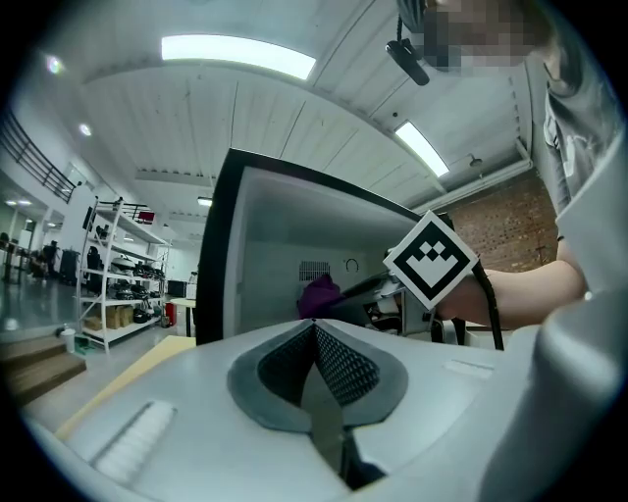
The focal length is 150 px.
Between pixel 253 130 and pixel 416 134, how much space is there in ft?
6.210

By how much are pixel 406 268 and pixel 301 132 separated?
6.886 feet

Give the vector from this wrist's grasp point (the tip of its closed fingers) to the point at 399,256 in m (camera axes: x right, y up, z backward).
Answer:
(0.072, 0.046, -0.015)

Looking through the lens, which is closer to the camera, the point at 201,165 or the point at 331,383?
the point at 331,383

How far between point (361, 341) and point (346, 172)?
2.664 meters

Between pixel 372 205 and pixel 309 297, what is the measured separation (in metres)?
0.170

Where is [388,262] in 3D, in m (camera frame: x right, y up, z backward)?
(0.070, -0.013, -0.131)

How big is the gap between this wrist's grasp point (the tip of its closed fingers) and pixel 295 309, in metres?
0.242

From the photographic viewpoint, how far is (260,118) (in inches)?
52.49

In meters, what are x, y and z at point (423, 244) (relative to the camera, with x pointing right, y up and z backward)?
(0.098, 0.004, -0.114)

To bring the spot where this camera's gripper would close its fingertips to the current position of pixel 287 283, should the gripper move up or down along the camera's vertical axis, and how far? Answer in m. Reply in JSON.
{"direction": "down", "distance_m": 0.028}

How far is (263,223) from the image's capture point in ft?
0.778

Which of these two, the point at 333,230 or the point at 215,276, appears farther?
the point at 333,230

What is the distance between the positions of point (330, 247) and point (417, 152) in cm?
193.5

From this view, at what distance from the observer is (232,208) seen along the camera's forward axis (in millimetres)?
117

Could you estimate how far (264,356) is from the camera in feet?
0.201

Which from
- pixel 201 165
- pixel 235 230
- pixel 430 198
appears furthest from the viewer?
pixel 430 198

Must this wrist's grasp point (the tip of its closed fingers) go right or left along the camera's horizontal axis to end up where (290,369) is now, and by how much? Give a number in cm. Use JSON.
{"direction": "left", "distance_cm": 2.2}

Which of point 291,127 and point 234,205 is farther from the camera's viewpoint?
point 291,127

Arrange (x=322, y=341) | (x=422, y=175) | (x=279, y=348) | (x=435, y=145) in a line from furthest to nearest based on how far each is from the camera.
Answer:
(x=422, y=175)
(x=435, y=145)
(x=322, y=341)
(x=279, y=348)

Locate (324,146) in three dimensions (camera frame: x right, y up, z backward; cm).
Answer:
(15.1, 141.6, -181.0)

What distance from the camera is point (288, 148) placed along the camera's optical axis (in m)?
1.829

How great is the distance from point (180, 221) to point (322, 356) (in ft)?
15.303

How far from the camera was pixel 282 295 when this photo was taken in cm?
32.4

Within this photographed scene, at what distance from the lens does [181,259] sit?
133.99 inches

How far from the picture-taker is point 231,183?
0.120 metres

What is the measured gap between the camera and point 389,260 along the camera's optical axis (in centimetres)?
13.0
